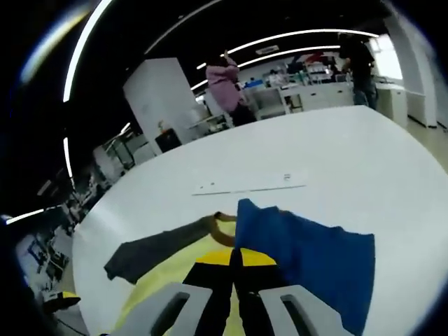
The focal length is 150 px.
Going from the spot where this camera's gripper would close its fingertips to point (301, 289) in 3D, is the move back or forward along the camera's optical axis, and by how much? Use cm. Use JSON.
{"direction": "back", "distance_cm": 7.5}

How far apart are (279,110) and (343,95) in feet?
3.361

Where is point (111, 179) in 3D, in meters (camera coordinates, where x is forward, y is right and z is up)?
(3.761, -4.025, 0.043)

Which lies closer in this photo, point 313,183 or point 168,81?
point 313,183

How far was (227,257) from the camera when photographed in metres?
0.090

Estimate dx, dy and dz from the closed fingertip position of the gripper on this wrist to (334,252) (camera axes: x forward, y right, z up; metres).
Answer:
(0.010, 0.116, -0.035)

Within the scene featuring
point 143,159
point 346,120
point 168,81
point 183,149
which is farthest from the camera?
point 168,81

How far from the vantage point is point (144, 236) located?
0.327 metres

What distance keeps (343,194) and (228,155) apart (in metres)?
0.404

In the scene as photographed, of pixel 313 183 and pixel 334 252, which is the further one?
pixel 313 183

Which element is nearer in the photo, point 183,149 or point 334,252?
point 334,252

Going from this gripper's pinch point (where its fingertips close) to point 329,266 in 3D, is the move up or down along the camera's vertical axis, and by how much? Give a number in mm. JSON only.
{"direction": "down", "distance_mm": 46}

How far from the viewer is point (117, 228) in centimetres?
42.0

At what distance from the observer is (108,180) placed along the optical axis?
12.073 ft

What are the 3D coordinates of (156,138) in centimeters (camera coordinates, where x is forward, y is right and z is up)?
(240.7, -139.5, 77.2)

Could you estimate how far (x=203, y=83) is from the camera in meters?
4.559

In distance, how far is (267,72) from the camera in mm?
4589

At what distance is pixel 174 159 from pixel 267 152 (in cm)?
60.8

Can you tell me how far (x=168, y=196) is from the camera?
465 millimetres

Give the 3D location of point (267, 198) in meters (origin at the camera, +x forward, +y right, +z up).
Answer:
(0.279, 0.068, -0.035)

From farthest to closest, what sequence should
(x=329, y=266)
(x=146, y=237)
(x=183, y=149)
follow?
(x=183, y=149) > (x=146, y=237) > (x=329, y=266)

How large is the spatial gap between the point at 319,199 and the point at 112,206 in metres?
1.017

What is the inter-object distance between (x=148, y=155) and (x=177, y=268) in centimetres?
175.3

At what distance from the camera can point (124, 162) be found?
411.4 centimetres

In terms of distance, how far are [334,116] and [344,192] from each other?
19.20 inches

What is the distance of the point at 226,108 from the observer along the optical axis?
1.493m

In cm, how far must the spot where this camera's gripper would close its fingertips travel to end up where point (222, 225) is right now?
13.8
